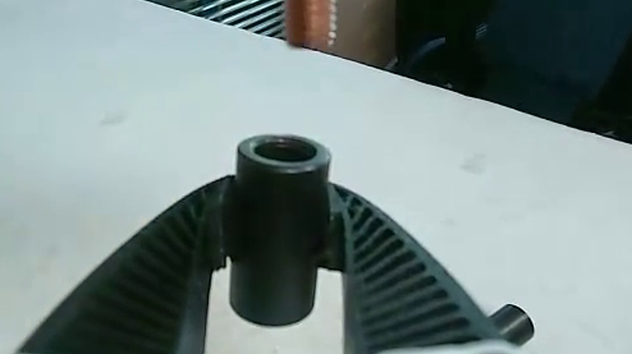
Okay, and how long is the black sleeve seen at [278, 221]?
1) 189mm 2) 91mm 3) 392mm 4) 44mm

4

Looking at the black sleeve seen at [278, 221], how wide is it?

25mm.

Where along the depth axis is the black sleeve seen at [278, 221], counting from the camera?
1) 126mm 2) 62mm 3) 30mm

1

